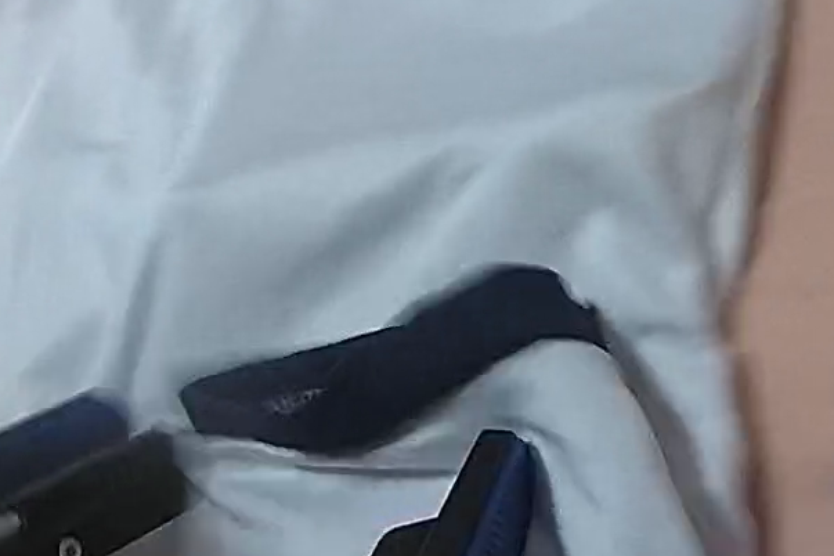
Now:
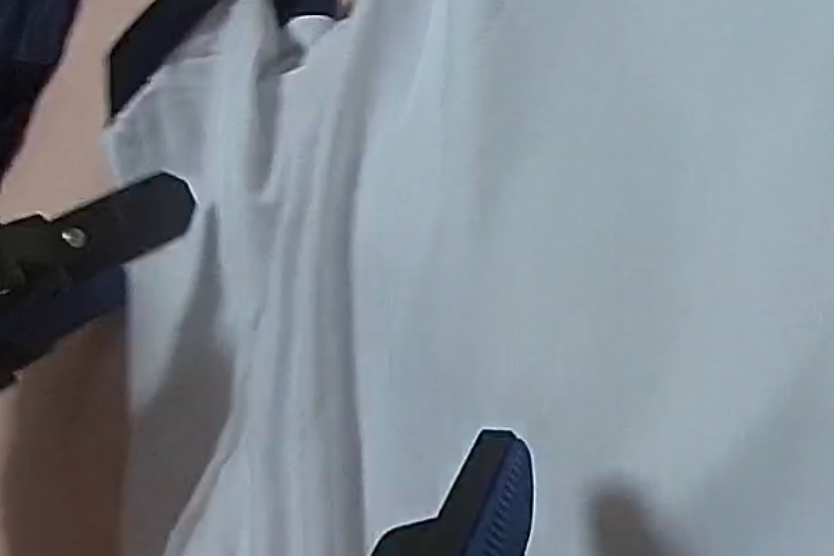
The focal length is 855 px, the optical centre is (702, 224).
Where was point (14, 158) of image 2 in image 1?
out of view
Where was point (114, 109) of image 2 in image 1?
out of view
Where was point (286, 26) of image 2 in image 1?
out of view
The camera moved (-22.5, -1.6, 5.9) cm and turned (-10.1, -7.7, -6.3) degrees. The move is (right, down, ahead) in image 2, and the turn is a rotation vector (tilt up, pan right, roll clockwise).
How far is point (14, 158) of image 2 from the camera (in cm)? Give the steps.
Same point in image 1: out of view, so can't triangulate
Depth ≈ 27.9 cm
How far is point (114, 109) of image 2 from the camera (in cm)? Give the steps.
Same point in image 1: out of view, so can't triangulate
Depth ≈ 20.4 cm
